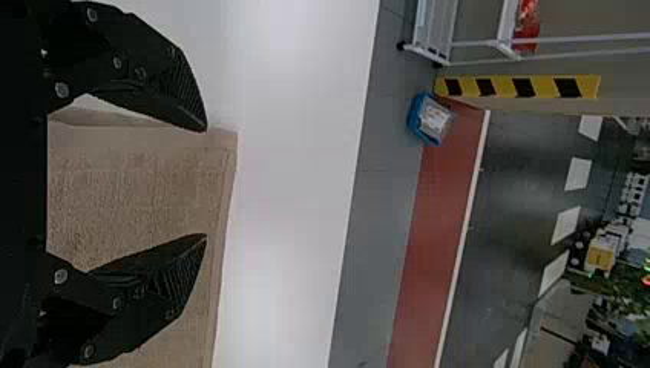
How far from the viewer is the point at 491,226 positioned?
3267 mm

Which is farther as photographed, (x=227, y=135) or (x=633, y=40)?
(x=633, y=40)

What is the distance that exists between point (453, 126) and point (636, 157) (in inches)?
501.34

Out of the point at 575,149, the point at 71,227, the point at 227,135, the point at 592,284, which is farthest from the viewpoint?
the point at 592,284

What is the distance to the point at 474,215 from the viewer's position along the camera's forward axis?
290.9 centimetres

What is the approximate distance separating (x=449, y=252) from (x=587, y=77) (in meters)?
1.621

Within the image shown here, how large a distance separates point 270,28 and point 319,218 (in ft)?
0.725

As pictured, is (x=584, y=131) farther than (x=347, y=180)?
Yes

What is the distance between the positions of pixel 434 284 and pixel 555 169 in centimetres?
339.2

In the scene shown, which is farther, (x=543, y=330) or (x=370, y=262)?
(x=543, y=330)

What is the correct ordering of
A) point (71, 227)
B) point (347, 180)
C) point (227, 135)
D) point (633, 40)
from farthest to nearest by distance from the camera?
point (633, 40), point (347, 180), point (227, 135), point (71, 227)

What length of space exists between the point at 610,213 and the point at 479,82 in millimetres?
13043

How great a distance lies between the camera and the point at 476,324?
3.596 metres

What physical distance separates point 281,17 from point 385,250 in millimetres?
1820

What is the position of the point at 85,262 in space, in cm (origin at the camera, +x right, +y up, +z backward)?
(-18.6, -6.2, -25.5)

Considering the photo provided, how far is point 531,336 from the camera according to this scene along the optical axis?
18.164 ft

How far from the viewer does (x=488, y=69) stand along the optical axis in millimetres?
1755

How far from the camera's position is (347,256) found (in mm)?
1759

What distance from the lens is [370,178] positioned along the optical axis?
1.759 metres

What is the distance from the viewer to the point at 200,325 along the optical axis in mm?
323

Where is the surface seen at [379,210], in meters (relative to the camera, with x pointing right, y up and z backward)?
(0.307, -0.160, -1.880)

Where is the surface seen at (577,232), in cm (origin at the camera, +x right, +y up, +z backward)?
(550.7, -108.7, -718.2)

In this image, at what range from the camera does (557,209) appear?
17.485 feet
